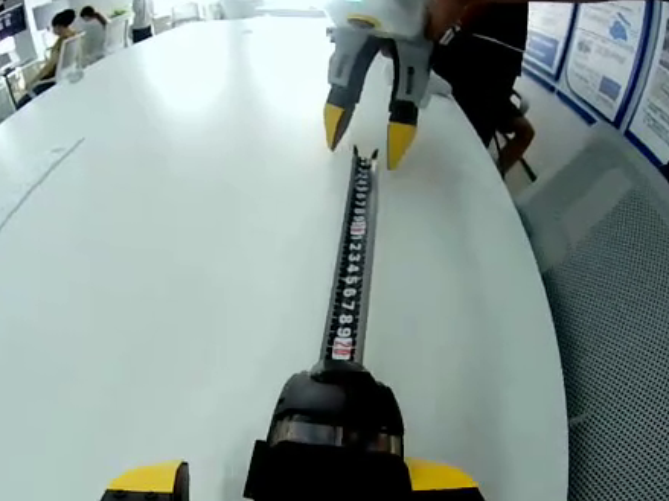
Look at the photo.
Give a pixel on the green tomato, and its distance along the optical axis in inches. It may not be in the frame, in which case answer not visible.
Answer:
not visible
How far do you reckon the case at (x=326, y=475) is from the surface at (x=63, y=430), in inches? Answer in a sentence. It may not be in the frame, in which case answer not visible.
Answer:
The straight-line distance between the case at (x=326, y=475) and the surface at (x=63, y=430) is 6.9 inches.
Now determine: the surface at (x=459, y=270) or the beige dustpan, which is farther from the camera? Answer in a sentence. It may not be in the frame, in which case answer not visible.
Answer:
not visible
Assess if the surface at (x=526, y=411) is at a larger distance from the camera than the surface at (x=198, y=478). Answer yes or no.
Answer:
yes
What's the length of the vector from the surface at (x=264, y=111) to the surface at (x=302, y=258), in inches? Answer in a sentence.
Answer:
The surface at (x=264, y=111) and the surface at (x=302, y=258) sit about 10.7 inches from each other.
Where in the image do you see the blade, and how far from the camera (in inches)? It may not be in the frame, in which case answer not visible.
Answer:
(x=351, y=264), 8.7 inches
